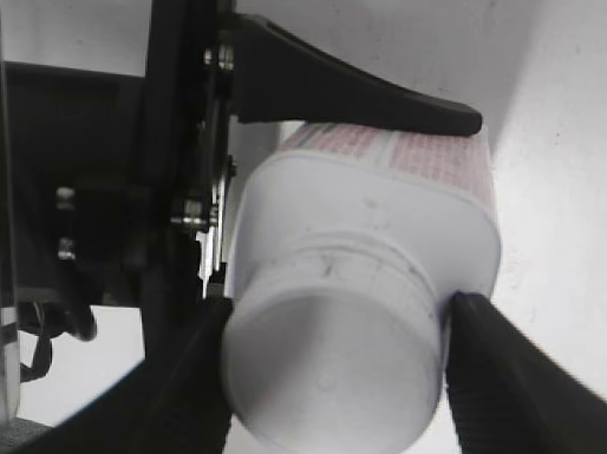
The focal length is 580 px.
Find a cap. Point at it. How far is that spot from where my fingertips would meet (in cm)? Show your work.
Where the fingertips would meet: pixel (344, 339), depth ≈ 12.1 cm
Cap: pixel (330, 369), depth ≈ 9.5 cm
Ahead = object depth - fingertip depth = 9.5 - 12.1 = -2.6 cm
Right of the fingertips ≈ -0.2 cm
Down from the fingertips ≈ -0.1 cm
Distance = √(ahead² + right² + down²) = √((-2.6)² + (-0.2)² + (-0.1)²) = 2.6 cm
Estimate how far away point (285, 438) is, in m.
0.101
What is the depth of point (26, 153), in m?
0.129
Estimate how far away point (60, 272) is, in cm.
13.7
